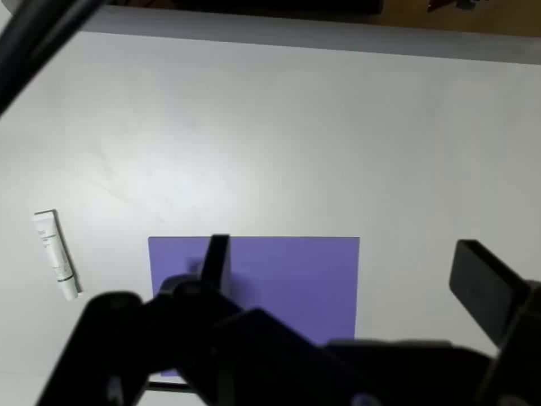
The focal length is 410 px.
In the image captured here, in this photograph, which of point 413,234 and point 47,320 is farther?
point 47,320

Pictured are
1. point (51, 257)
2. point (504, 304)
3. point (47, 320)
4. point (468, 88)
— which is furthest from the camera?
point (47, 320)

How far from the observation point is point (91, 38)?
54.3 cm

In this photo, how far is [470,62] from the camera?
557 mm

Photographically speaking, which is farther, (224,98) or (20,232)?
(20,232)

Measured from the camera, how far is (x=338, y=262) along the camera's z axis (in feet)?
2.12

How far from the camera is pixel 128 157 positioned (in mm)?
592

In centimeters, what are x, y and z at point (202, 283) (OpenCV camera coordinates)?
(-2.0, 2.3, 11.9)

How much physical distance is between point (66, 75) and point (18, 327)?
1.388ft

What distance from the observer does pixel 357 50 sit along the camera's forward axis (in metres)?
0.55

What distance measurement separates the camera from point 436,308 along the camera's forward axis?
67.4 centimetres

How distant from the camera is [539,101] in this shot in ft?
1.89

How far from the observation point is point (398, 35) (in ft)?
1.81

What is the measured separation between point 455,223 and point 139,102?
19.43 inches

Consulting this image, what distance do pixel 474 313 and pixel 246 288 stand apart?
0.53 m

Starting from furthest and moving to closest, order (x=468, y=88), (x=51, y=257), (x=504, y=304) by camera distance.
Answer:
(x=51, y=257) > (x=468, y=88) > (x=504, y=304)

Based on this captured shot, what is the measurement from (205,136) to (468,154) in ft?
1.23

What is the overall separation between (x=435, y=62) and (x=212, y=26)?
0.30 meters

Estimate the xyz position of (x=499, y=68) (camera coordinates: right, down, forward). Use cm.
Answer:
(30.7, -18.1, 56.0)

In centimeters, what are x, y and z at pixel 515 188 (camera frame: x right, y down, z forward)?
(36.0, -2.2, 61.2)

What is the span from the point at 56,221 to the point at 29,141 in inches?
4.83

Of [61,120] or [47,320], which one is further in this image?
[47,320]

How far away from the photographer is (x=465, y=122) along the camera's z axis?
1.909ft
